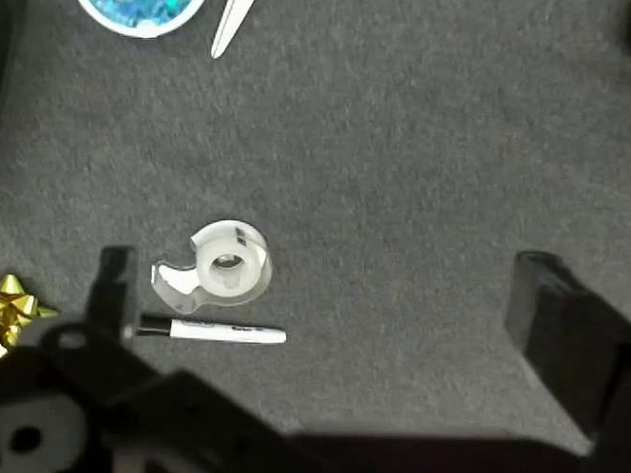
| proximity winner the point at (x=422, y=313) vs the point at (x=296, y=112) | The point at (x=296, y=112) |
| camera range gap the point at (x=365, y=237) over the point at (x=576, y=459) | 40 centimeters |
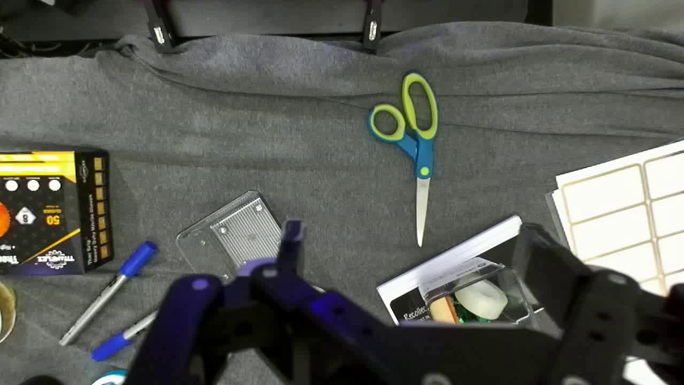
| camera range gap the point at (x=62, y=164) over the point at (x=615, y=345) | 32 centimeters |
